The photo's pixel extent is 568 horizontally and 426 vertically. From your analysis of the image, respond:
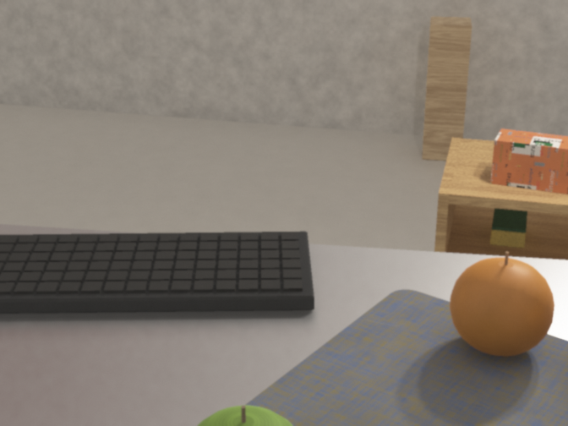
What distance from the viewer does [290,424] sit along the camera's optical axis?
0.55m

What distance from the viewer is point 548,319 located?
2.284 feet

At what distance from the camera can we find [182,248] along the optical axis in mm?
858

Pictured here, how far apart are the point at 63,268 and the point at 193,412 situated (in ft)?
0.75

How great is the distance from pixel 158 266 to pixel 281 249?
4.54 inches

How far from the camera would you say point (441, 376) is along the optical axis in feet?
2.29

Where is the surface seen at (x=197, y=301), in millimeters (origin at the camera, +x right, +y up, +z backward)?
(-73, -74, -782)

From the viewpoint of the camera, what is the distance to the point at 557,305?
0.80 metres

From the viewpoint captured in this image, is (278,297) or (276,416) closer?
(276,416)

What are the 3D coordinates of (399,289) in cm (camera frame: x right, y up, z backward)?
(10.1, -6.7, -82.3)

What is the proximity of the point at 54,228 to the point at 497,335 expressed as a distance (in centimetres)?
46.7

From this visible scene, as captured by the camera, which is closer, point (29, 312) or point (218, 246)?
point (29, 312)

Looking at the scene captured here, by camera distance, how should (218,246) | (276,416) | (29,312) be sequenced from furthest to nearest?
(218,246), (29,312), (276,416)

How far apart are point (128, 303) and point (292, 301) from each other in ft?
0.45

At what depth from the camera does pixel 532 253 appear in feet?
5.57

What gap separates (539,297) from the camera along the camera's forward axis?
0.69 m

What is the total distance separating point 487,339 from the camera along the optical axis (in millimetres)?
694
